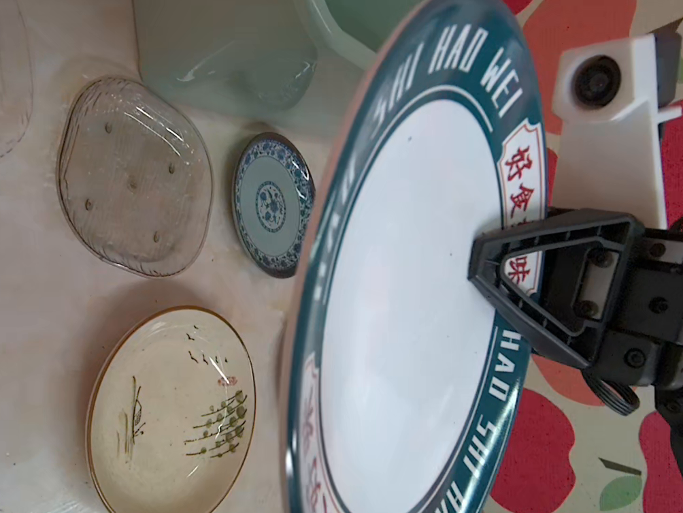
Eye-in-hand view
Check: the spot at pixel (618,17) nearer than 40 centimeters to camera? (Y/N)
N
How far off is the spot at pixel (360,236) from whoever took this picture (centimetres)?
12.9
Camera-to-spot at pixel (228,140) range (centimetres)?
47.6
